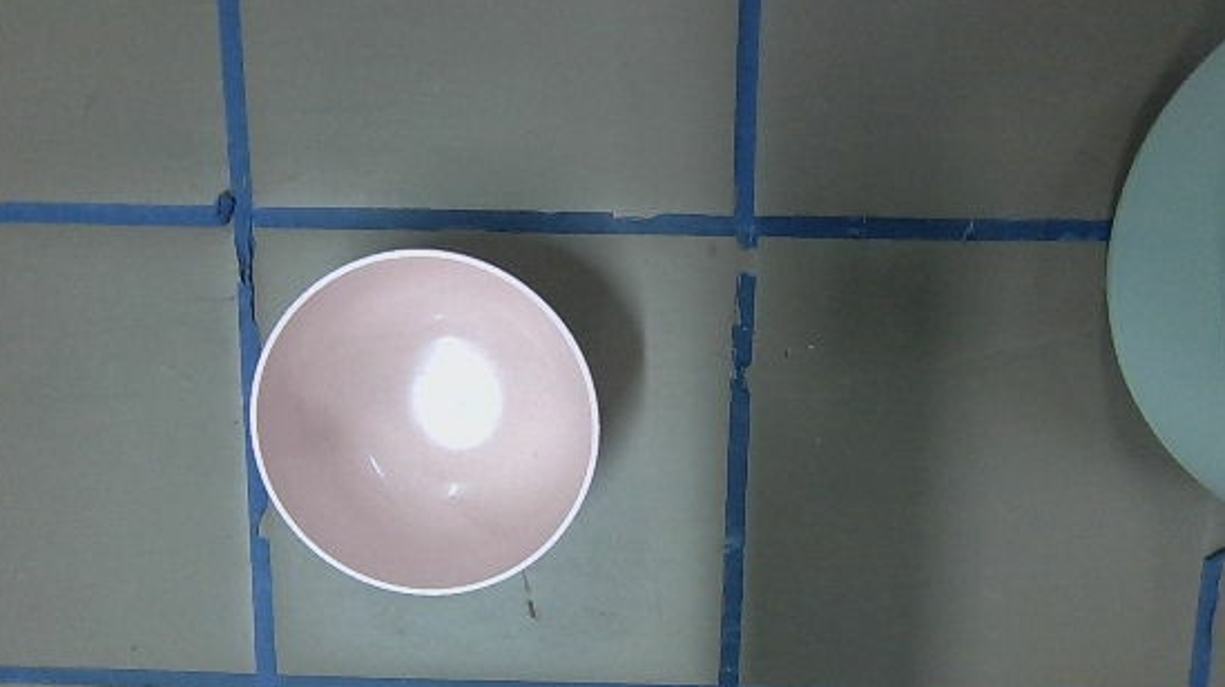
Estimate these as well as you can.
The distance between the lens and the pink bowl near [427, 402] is 0.512 m.
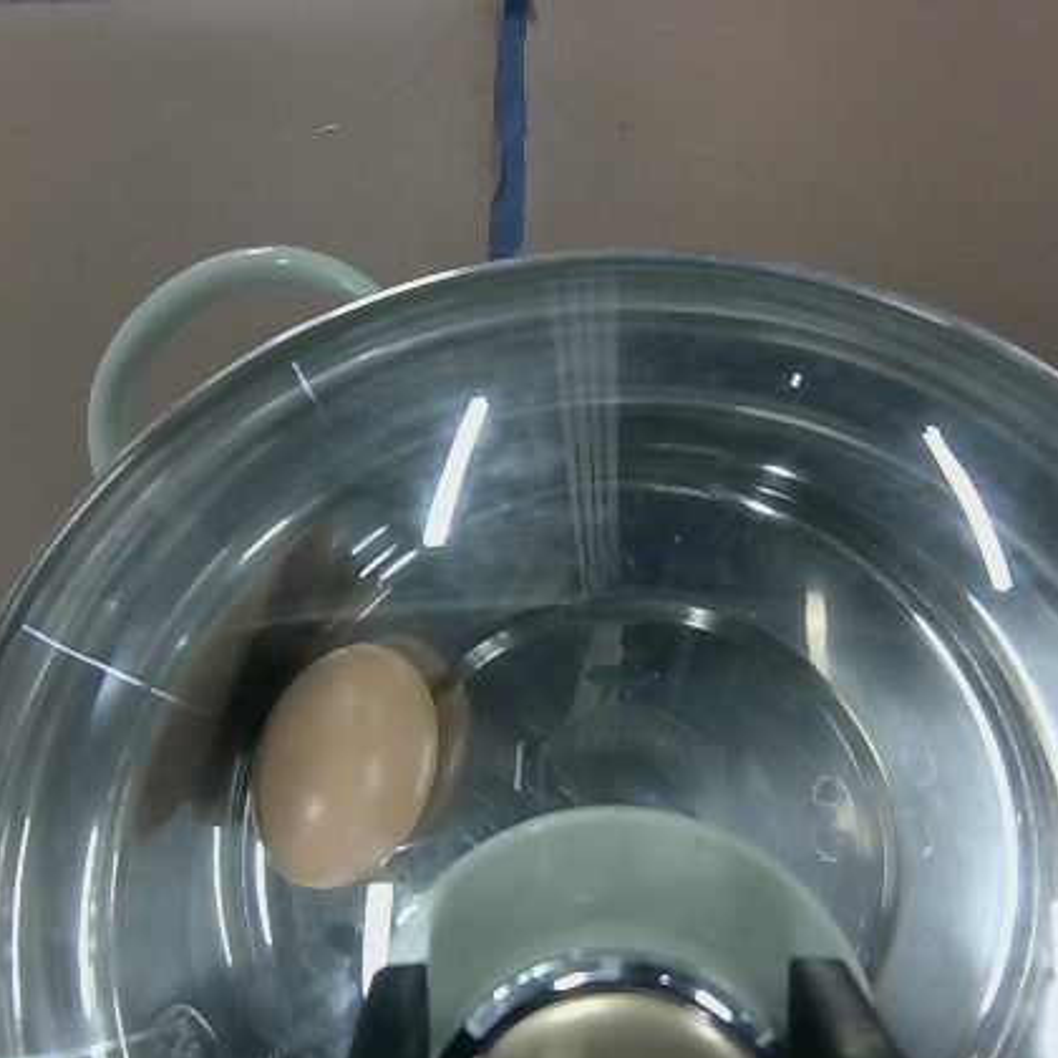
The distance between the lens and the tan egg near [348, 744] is 0.267 m.
